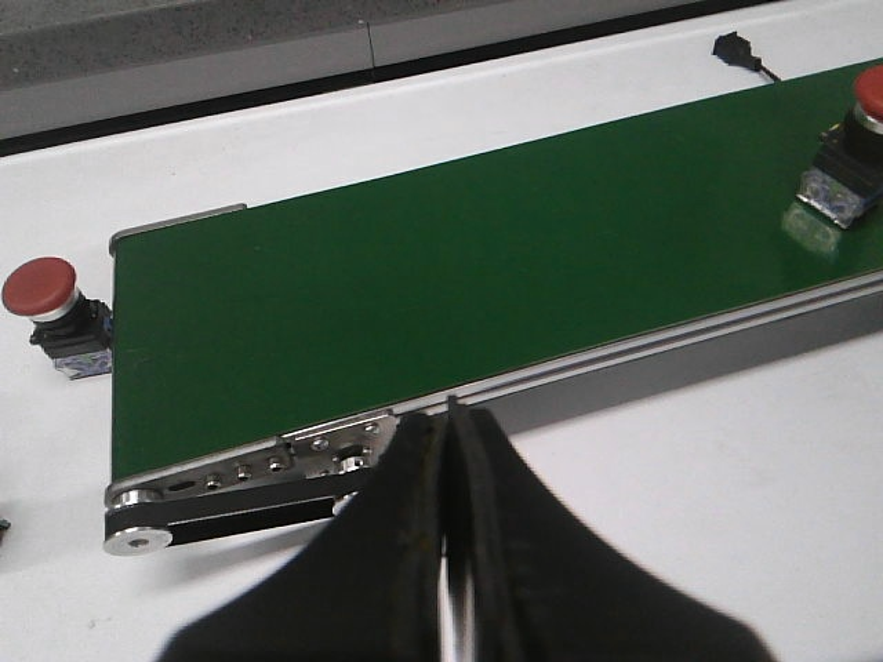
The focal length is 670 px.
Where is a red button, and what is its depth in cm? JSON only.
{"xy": [42, 286], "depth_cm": 36.5}
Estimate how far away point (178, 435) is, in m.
0.314
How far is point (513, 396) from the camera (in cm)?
34.1
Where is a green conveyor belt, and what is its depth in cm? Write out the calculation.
Position in the image: (295, 313)
Edges: (115, 360), (800, 171)
Apparent size = √((800 − 115)² + (360 − 171)²) = 711 px
Actual size ≈ 38.3 cm
Distance from the camera = focal length × actual size / apparent size = 670 × 38.3 / 711 = 36.1 cm
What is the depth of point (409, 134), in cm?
52.7
